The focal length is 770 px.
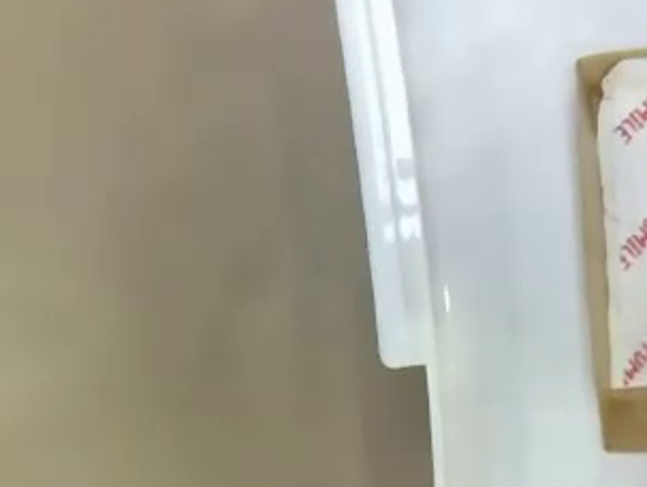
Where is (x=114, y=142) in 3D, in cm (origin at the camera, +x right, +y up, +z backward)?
(-8.3, 4.2, -30.3)

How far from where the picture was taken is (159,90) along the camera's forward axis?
0.30 metres

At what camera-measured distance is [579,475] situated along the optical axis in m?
0.28

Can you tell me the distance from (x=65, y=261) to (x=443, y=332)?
0.16 m

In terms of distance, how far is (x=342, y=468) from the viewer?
301mm

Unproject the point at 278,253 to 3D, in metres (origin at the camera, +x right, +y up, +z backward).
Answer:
(-0.017, -0.004, -0.296)

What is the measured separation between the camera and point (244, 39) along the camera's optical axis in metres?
0.29

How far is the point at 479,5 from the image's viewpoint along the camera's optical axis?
0.27 m

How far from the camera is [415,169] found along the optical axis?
0.28 metres

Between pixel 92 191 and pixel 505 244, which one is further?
pixel 92 191

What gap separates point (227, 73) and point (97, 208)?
7.7 cm

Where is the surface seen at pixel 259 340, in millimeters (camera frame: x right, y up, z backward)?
(-25, -38, -301)

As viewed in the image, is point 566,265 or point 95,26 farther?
point 95,26

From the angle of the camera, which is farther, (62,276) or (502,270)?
(62,276)

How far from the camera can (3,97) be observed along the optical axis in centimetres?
30.9

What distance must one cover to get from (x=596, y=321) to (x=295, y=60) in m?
0.15

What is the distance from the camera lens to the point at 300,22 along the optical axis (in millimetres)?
286

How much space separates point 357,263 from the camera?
0.29 meters

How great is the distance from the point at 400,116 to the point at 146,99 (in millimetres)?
104

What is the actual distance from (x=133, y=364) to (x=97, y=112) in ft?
0.35

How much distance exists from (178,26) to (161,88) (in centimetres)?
2.6
